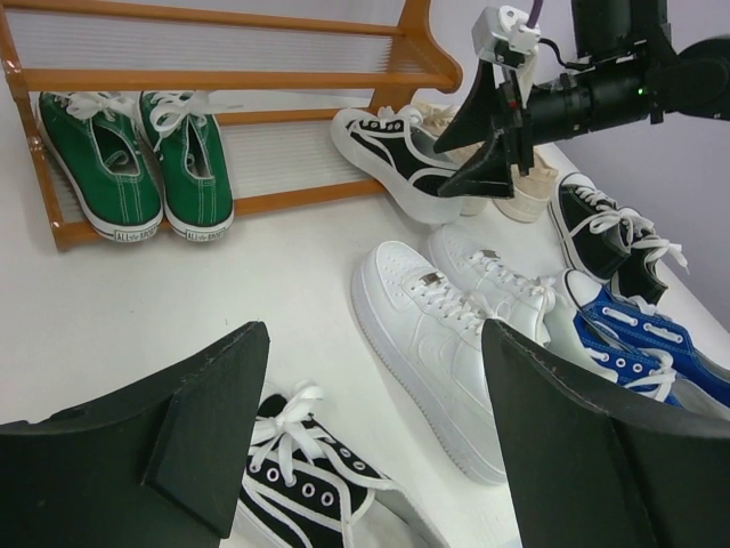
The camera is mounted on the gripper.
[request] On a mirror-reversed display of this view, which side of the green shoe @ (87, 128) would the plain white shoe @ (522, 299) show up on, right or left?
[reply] left
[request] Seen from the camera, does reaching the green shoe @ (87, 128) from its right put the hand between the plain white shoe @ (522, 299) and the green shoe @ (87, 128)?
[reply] yes
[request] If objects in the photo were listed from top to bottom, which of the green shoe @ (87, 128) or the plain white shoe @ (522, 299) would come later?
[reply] the plain white shoe
